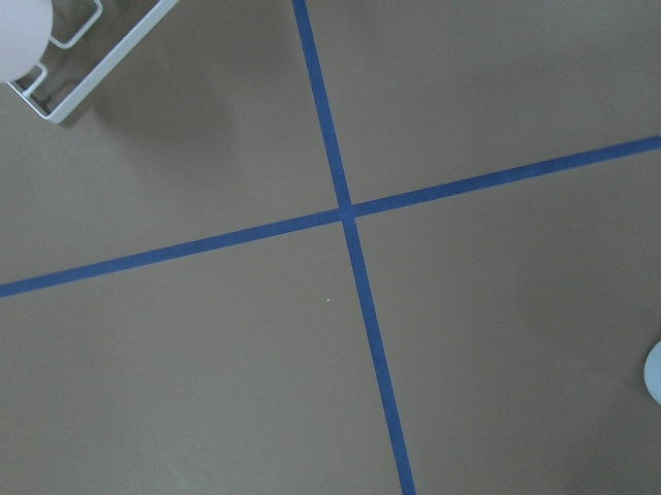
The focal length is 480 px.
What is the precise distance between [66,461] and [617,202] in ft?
1.515

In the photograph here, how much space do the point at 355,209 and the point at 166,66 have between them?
182 mm

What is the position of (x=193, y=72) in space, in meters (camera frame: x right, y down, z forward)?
(-0.105, -0.136, 0.367)

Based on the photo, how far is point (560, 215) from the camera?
1.149ft

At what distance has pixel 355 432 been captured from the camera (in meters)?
0.360

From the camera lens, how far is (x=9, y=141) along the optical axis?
377 millimetres

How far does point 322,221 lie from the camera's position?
361 millimetres

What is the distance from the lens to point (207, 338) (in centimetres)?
36.8

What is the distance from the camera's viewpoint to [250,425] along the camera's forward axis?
36.6cm

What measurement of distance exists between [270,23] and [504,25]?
17.4 cm

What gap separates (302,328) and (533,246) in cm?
18.1

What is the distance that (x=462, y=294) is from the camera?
355 millimetres

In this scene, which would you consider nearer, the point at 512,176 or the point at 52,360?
the point at 512,176

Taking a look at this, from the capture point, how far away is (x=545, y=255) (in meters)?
0.351

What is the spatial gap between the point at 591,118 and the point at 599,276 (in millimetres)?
116

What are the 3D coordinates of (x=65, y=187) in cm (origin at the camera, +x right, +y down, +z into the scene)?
(-20.7, -4.9, 37.4)

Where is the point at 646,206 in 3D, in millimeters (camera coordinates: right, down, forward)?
(228, -32, 346)

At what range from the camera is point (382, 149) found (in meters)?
0.358

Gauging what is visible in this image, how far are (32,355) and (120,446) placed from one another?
3.92 inches
